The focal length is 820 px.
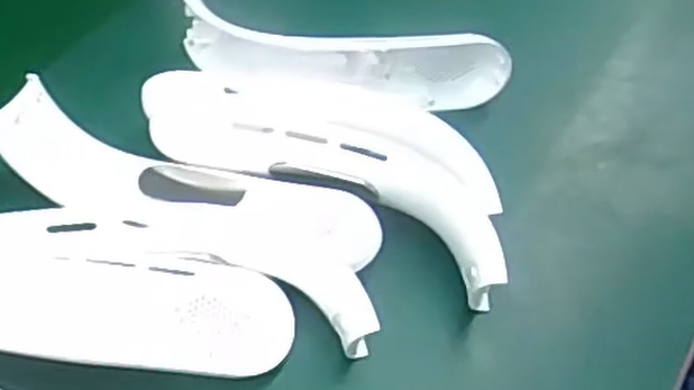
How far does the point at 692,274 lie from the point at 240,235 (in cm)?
24.1

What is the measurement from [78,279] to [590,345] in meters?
0.25

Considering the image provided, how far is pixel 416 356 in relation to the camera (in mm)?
406

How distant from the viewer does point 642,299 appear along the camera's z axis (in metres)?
0.43

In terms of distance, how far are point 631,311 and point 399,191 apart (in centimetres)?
13.4

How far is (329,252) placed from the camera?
0.40m

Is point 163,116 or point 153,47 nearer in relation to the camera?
point 163,116

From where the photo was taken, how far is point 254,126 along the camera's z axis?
16.50 inches

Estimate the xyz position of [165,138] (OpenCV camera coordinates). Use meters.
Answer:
(-0.096, -0.030, 0.431)

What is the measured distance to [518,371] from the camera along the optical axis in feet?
1.33

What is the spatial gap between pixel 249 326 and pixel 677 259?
0.763 ft

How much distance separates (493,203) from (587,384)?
3.77 inches

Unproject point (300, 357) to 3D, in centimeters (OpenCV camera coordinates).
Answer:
(-2.2, 7.6, 39.5)

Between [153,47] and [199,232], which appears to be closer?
[199,232]

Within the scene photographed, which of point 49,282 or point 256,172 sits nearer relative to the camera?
point 49,282

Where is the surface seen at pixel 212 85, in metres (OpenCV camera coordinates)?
(-0.072, -0.059, 0.435)

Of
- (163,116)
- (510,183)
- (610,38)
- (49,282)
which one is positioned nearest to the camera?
(49,282)

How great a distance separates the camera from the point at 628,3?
57.0 centimetres

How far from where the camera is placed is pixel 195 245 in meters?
0.40

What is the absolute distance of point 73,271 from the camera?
38.0 centimetres

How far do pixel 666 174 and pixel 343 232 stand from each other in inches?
7.88

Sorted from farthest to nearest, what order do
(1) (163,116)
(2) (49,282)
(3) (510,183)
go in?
(3) (510,183), (1) (163,116), (2) (49,282)

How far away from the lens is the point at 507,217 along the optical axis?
18.00 inches
